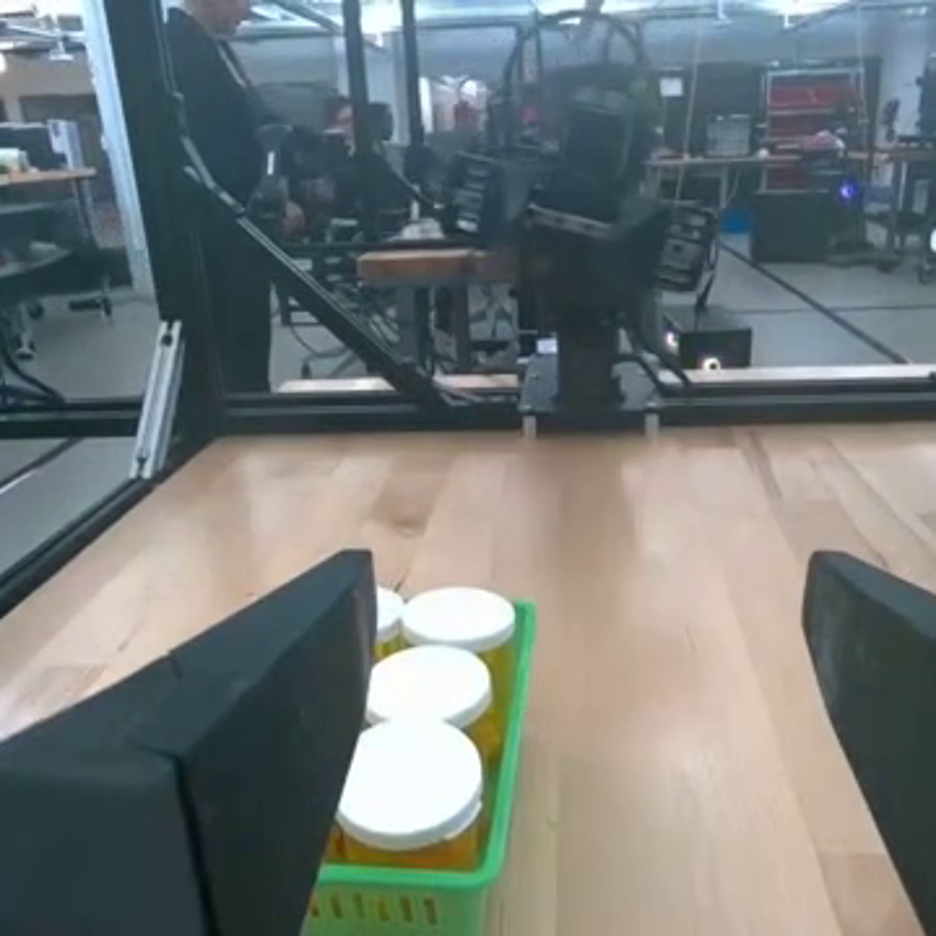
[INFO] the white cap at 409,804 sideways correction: Left: 41 millimetres
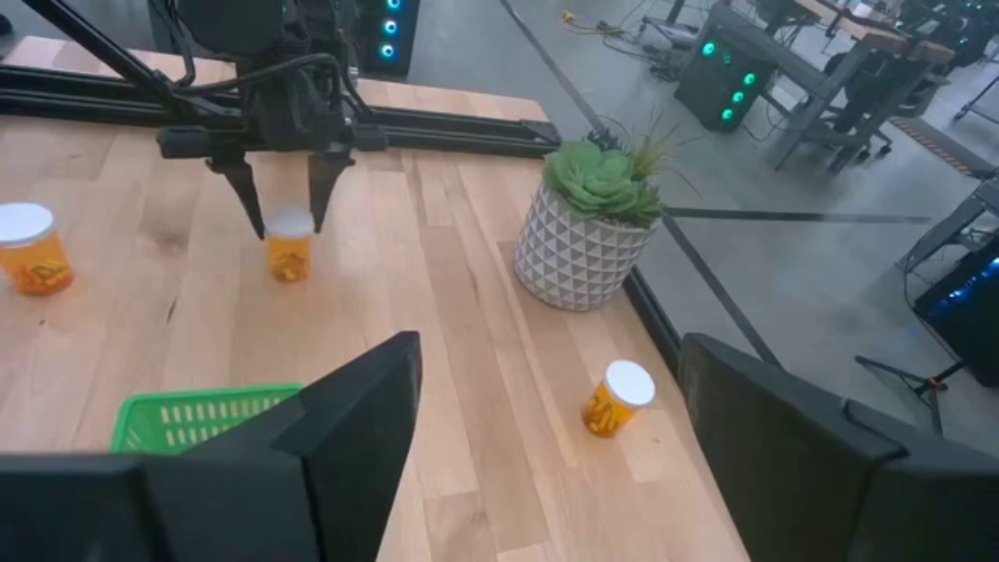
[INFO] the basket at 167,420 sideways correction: Left: 235 millimetres
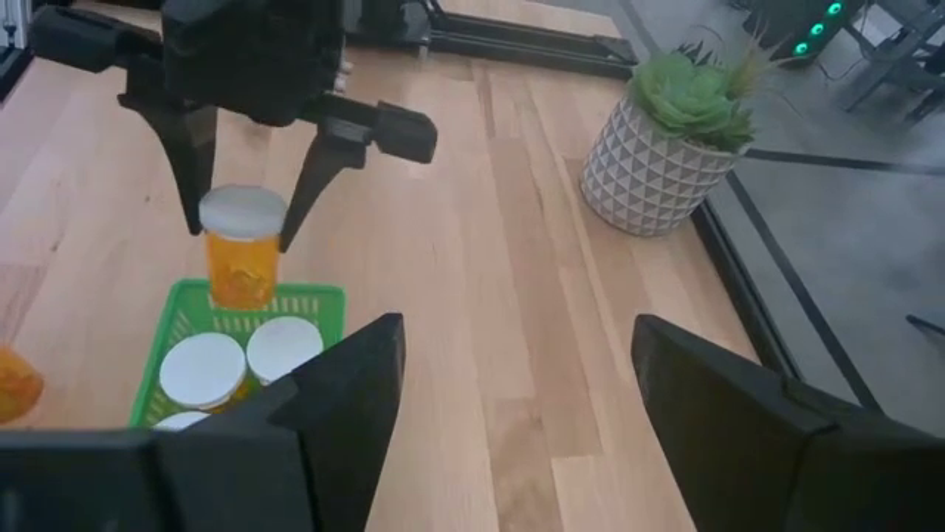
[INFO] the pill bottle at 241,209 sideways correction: Left: 139 millimetres
